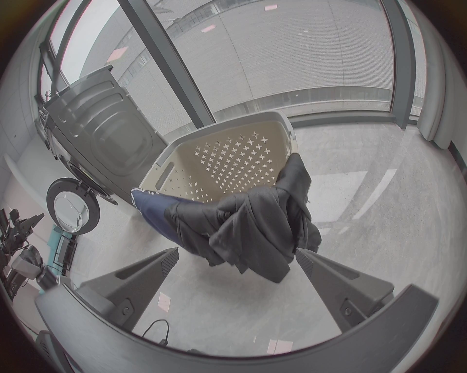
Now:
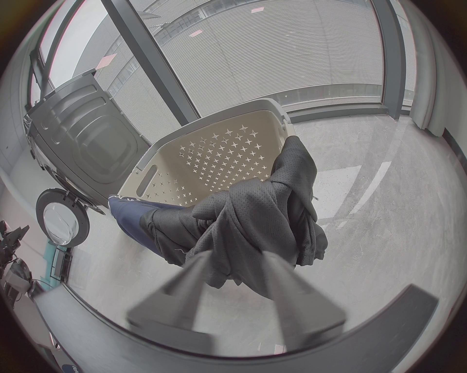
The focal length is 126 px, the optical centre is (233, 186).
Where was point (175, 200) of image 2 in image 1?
[189, 195]
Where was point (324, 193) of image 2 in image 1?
[325, 196]
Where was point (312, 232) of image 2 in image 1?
[305, 227]
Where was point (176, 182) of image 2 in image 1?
[190, 178]
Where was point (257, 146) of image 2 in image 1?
[266, 151]
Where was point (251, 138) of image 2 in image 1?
[261, 143]
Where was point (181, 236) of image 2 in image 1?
[201, 226]
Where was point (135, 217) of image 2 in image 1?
[160, 209]
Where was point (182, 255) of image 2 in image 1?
[199, 241]
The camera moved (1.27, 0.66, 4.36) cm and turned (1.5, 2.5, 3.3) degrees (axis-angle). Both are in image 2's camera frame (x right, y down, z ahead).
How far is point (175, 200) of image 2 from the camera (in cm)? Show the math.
Same point in image 1: (189, 195)
Lens distortion: small
With the camera's turn undone = (189, 195) rotated by (-1.5, -2.5, -3.3) degrees = (183, 201)
Disparity in x = 183 - 175 = 8 px, too small to triangulate
Depth: about 41.5 cm
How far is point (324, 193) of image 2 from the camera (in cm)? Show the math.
Same point in image 1: (325, 196)
Lens distortion: too large to triangulate
Depth: about 41.2 cm
